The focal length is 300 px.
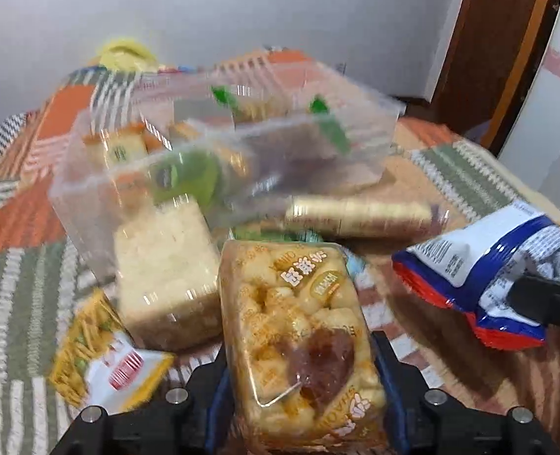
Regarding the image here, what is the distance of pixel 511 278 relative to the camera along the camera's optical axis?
3.95 inches

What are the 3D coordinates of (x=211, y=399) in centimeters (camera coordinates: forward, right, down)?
(7.3, -2.0, 4.7)

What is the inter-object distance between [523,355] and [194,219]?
0.213 meters

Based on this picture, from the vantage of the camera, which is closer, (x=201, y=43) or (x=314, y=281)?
(x=314, y=281)

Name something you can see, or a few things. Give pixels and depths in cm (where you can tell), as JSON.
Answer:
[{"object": "wrapped bread block", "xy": [165, 268], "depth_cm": 14.0}, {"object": "yellow stick-snack bag", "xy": [106, 367], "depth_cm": 11.3}, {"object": "clear plastic bin", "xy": [229, 150]}, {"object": "long biscuit roll", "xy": [356, 217], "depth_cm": 17.8}]

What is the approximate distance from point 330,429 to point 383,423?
0.061ft

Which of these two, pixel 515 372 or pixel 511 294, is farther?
pixel 515 372

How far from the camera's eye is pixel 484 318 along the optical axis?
0.101 metres

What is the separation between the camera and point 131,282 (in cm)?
13.4

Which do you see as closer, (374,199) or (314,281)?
(314,281)

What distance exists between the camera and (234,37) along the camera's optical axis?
136.6 cm

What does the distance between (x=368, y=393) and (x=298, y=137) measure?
161mm

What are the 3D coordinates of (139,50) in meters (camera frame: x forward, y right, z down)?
(1.198, -0.706, -0.891)

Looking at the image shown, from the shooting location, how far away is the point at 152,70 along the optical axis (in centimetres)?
70.9

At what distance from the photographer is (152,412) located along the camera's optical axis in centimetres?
6.4

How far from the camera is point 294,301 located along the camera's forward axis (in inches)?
3.81

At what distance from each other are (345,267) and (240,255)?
0.128 feet

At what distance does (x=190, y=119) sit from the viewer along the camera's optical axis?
29.6 centimetres
